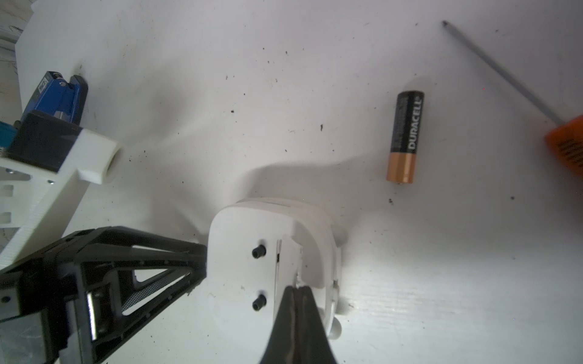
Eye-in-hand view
[request] move needed by the fingertips to reach the black-and-copper battery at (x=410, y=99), gripper frame
(Unit: centimetres)
[reply] right 6.3, up 7.5, forward 5.7
